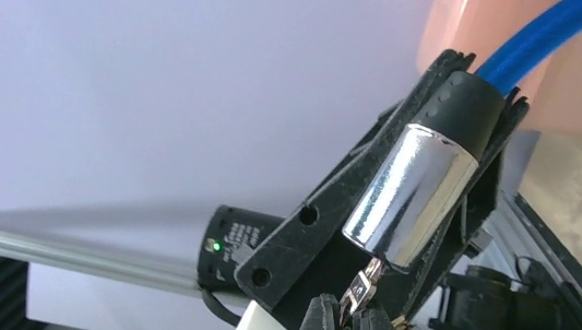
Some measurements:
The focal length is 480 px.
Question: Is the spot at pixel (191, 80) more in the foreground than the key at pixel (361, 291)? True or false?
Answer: false

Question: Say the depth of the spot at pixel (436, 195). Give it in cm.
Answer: 12.8 centimeters

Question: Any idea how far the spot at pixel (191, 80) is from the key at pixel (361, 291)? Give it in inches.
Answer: 27.3 inches

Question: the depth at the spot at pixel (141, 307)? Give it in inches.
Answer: 43.0 inches

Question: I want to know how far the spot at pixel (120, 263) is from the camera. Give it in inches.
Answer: 36.2 inches

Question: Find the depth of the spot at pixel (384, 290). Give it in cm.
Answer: 17.5 centimeters

